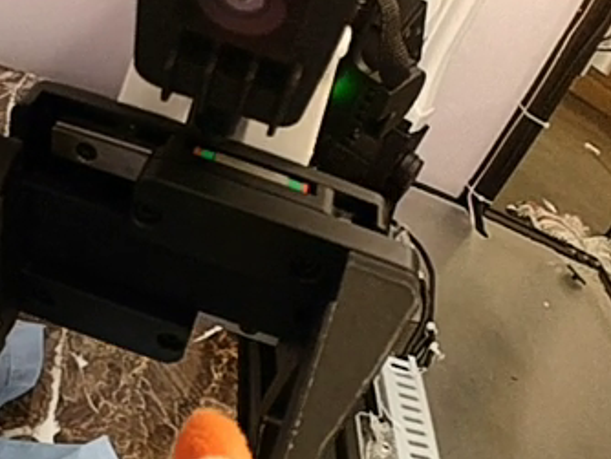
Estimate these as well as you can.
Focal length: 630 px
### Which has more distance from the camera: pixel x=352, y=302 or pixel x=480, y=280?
I think pixel x=480, y=280.

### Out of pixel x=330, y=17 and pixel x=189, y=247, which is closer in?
Pixel x=330, y=17 is closer to the camera.

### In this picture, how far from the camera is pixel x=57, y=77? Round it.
Depth: 0.68 metres.

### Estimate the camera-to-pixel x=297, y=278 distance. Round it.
That's 0.15 metres.

